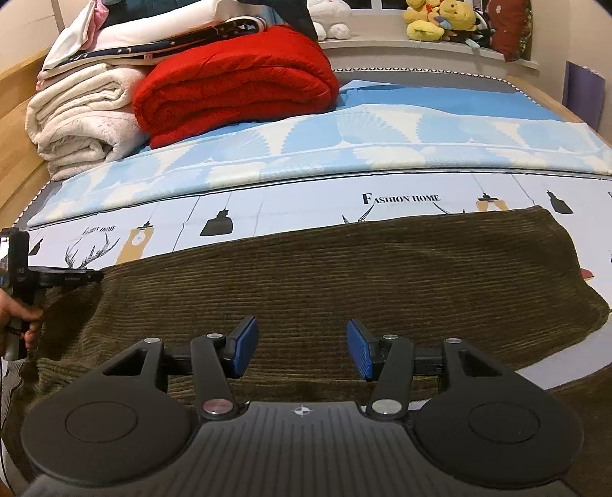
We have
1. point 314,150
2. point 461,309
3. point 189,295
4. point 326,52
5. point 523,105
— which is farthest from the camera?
point 326,52

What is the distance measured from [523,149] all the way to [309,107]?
0.544m

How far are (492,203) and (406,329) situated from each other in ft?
0.934

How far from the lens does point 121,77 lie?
1.981ft

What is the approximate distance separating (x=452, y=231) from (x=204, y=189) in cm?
45.3

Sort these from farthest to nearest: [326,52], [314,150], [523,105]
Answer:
1. [326,52]
2. [523,105]
3. [314,150]

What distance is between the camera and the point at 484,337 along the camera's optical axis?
253 mm

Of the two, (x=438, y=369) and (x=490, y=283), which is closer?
(x=438, y=369)

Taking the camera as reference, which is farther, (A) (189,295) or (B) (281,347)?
(A) (189,295)

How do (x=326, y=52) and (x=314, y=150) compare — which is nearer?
(x=314, y=150)

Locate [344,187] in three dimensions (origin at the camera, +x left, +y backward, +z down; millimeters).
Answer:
(-65, -471, -120)

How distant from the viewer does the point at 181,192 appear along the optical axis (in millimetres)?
542

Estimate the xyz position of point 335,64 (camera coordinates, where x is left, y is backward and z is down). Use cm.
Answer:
(-11.8, -94.8, -77.0)

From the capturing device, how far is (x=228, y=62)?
1.804ft

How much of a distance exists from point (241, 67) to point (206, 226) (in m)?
0.415

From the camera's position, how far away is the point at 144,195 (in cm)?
55.5

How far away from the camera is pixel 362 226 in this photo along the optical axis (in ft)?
1.264

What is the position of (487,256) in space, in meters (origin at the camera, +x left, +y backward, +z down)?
(-0.235, -0.317, -0.003)

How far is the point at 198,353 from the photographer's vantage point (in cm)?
8.3

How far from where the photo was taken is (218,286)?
35.4 cm

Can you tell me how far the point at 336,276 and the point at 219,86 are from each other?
0.587 metres

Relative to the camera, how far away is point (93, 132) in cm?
63.7

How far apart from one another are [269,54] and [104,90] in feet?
1.854
